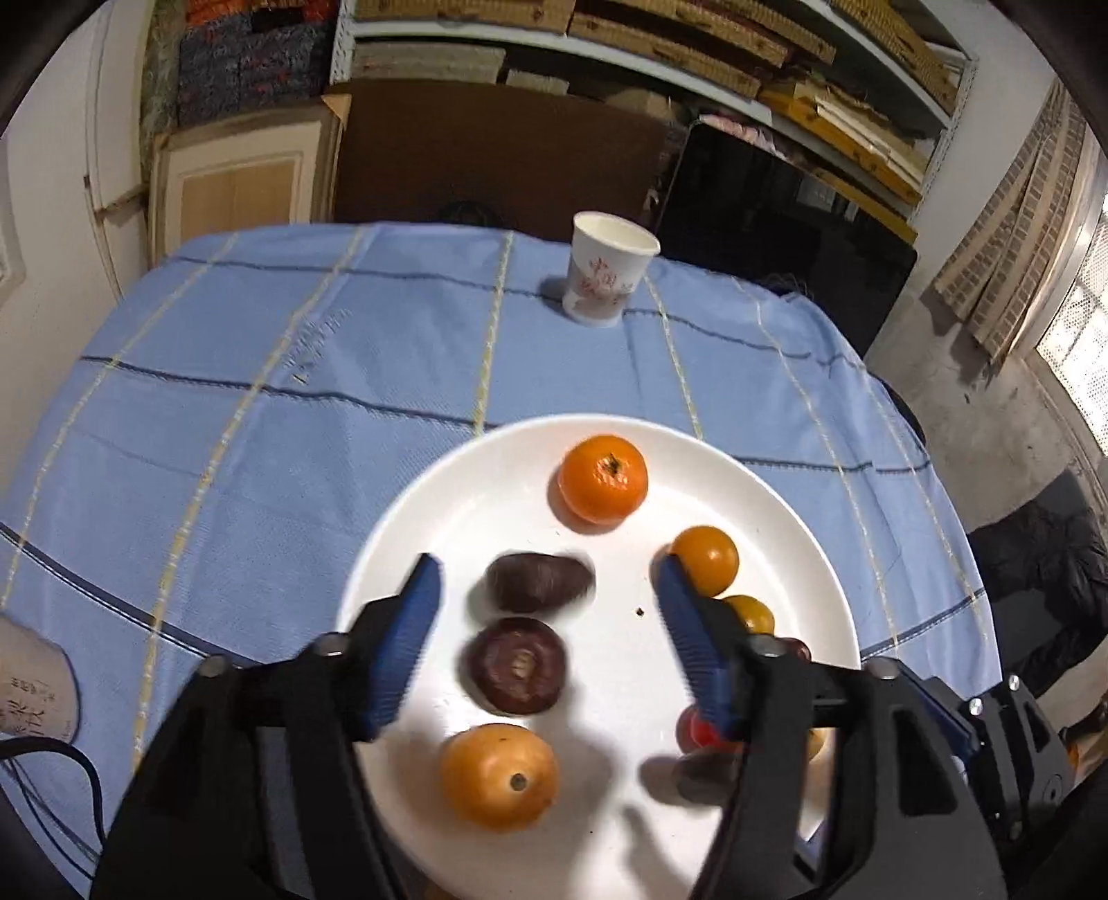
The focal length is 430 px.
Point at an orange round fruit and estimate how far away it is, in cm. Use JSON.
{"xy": [500, 774], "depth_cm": 11.1}
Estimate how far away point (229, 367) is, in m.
0.234
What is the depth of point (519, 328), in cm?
32.7
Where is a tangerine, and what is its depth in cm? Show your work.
Position in the image: (602, 479)
Edge pixels: (561, 501), (644, 460)
Span in the image = √((644 − 561)² + (501 − 460)²) = 93 px
Real span ≈ 4.6 cm
Distance from the camera = focal length × real span / span in the image = 430 × 4.6 / 93 = 21.3 cm
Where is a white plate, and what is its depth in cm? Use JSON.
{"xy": [431, 525], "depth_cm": 17.6}
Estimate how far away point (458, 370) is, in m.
0.282
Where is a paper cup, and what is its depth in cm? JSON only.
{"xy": [607, 277], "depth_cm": 31.0}
